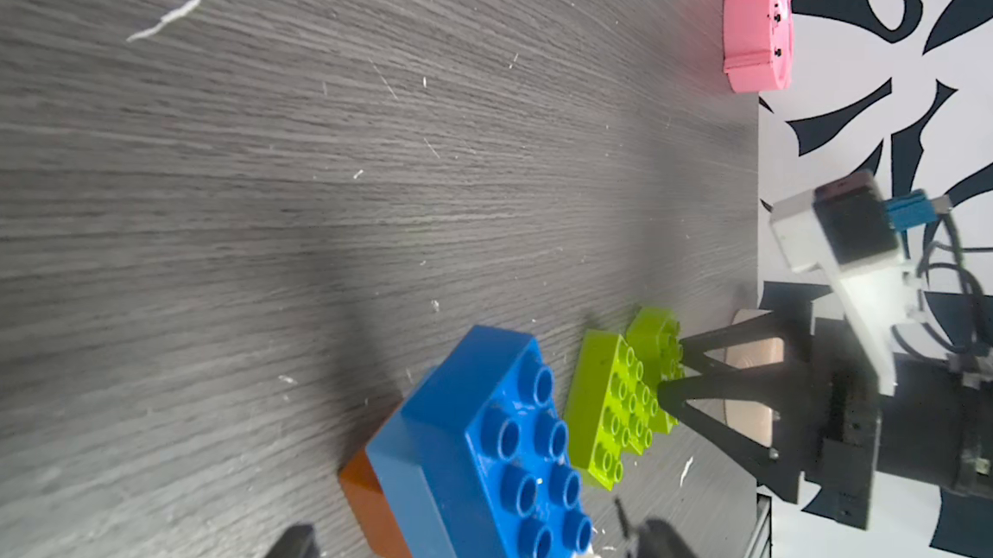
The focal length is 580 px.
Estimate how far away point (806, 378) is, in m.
0.278
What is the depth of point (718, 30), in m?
0.512
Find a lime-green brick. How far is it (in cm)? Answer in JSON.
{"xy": [610, 402], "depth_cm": 27.6}
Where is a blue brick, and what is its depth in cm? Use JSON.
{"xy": [483, 423], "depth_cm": 12.6}
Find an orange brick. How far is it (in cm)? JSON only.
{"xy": [362, 491], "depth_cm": 16.2}
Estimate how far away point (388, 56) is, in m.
0.179
